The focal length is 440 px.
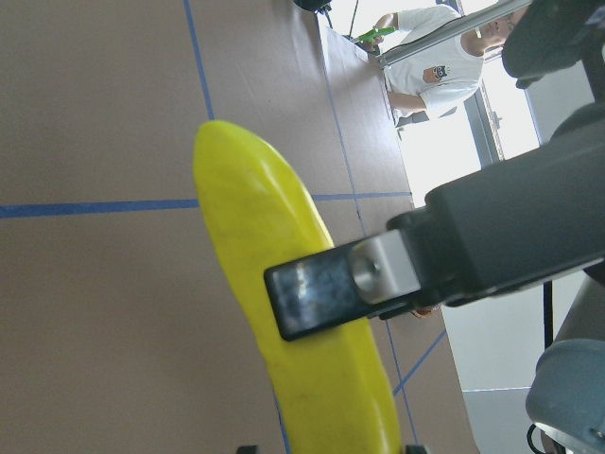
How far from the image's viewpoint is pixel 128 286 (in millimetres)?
416

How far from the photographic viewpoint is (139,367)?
40.7 centimetres

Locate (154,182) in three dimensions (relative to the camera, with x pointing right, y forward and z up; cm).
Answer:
(-15.9, 47.2, 5.0)

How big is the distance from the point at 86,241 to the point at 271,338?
1.004 ft

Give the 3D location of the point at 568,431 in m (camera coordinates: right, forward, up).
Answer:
(0.182, 0.299, -0.139)

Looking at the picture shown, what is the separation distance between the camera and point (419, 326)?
1.061 metres

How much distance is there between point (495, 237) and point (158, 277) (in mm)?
387

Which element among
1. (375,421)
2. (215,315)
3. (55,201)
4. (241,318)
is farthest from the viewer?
(241,318)

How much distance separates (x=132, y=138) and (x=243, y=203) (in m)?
0.363

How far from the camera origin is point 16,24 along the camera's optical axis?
38.0 cm

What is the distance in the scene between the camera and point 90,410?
0.360 metres

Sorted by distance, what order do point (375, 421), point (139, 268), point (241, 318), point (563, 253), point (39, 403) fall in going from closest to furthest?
point (563, 253)
point (375, 421)
point (39, 403)
point (139, 268)
point (241, 318)

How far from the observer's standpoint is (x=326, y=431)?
148mm

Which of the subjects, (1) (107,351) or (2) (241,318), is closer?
(1) (107,351)

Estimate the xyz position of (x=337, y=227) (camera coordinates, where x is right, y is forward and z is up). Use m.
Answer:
(0.064, 0.815, 0.003)

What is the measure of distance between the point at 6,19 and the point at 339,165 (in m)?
0.613

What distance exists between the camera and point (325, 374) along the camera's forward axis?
0.146m

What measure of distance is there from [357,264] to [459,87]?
230.3cm

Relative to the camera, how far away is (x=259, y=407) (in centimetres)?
53.1

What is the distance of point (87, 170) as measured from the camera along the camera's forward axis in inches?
16.05

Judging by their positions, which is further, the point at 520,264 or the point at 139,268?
the point at 139,268

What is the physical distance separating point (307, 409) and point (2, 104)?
0.360 metres

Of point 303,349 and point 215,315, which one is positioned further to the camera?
point 215,315
